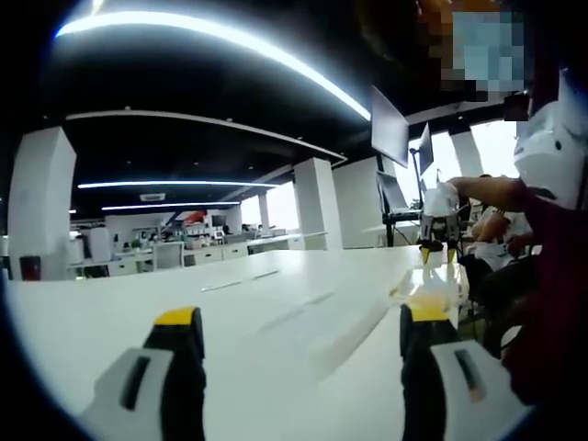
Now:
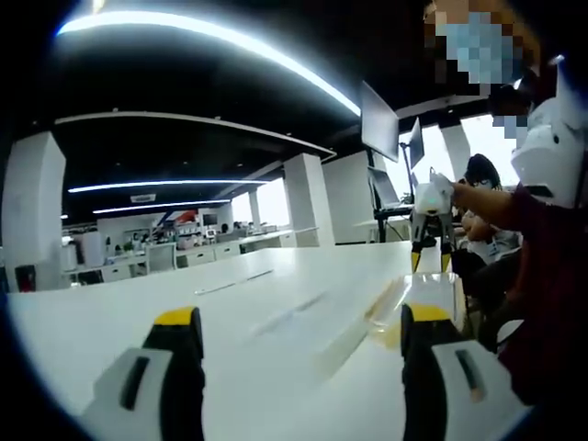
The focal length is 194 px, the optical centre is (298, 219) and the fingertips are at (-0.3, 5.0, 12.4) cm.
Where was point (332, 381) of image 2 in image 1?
[333, 379]
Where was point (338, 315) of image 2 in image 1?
[343, 314]
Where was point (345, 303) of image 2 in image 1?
[351, 303]
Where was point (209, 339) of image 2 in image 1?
[210, 338]
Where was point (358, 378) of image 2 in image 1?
[360, 374]
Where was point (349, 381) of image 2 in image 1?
[350, 378]
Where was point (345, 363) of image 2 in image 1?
[348, 360]
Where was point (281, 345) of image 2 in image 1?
[284, 342]
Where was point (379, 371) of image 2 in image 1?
[381, 368]
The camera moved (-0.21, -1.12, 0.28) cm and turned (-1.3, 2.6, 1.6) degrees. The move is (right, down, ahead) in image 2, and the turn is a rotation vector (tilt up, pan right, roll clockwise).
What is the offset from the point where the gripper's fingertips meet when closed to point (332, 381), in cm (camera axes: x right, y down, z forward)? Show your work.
In image 1: (333, 379)
Lens distortion: too large to triangulate
Depth: about 14.3 cm
Right of the camera: about 3.4 cm
Down from the camera: about 16.5 cm
Offset = (right, down, depth) - fingertips = (3.4, 16.5, 14.3) - (-0.3, 5.0, 12.4) = (3.7, 11.5, 1.9) cm
Between the fingers? no
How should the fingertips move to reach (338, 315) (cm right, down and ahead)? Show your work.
In image 1: (343, 314)
Lens distortion: small
With the camera's turn undone = (343, 314) rotated by (1.3, -2.6, -1.6) degrees = (336, 307)
Shift in y = 307 - 315 = -8 px, too small to triangulate
Depth: about 29.4 cm
Right of the camera: about 6.8 cm
Down from the camera: about 16.3 cm
Offset = (right, down, depth) - fingertips = (6.8, 16.3, 29.4) - (-0.3, 5.0, 12.4) = (7.1, 11.3, 17.0) cm
Between the fingers? no
